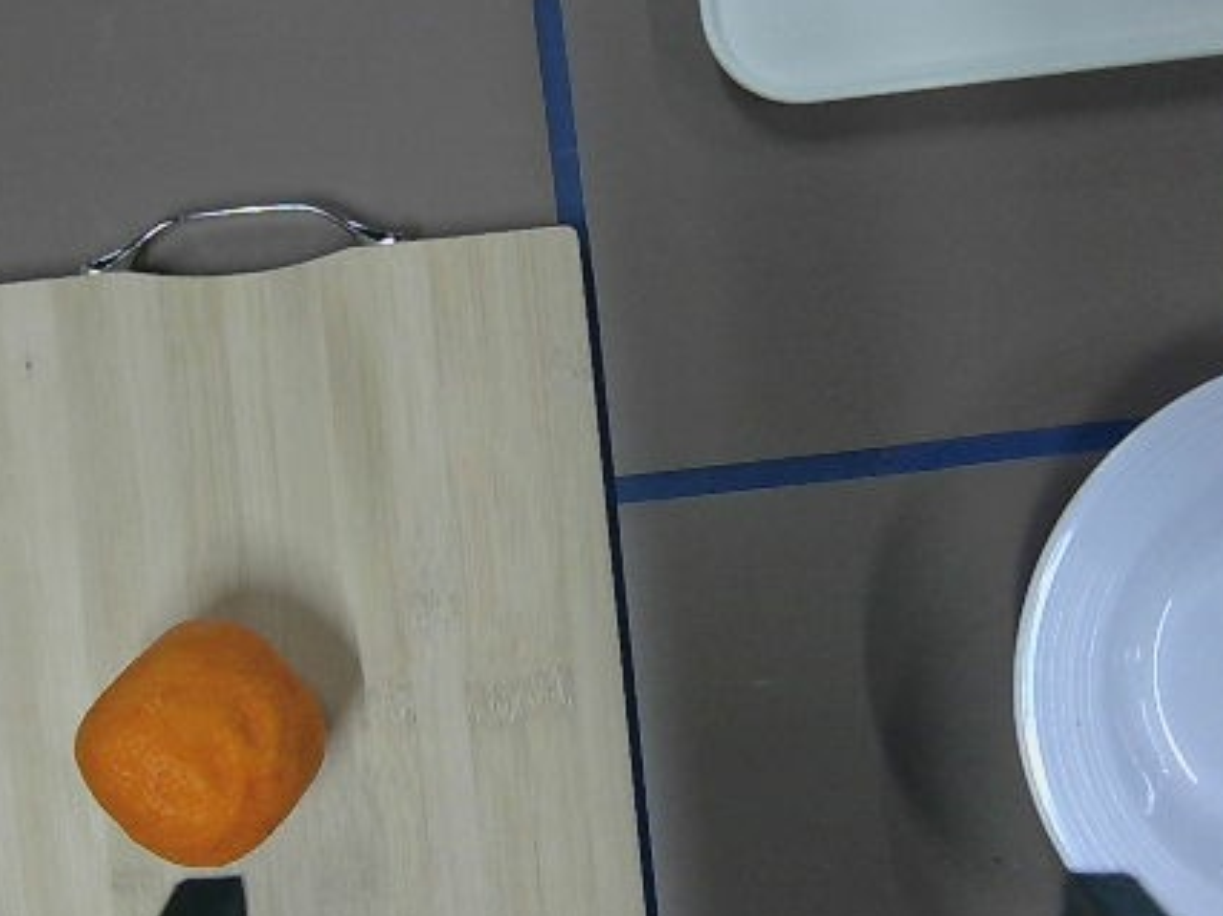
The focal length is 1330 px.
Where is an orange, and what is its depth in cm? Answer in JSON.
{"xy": [202, 745], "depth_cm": 41.2}
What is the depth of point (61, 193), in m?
0.477
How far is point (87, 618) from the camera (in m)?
0.473
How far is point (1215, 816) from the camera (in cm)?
46.1
